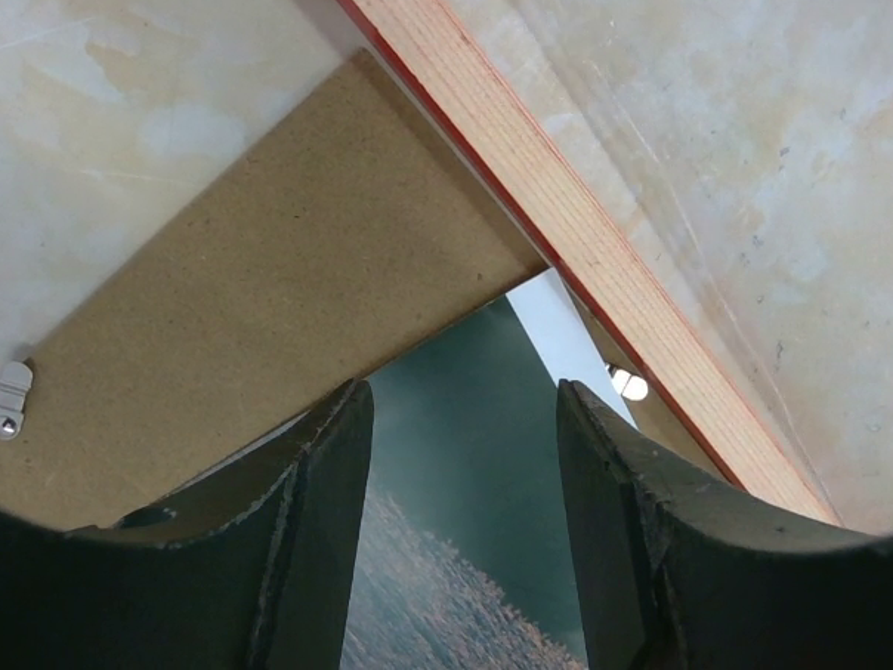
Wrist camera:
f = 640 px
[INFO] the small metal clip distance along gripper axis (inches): 0.5
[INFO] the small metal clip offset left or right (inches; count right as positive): -4.7
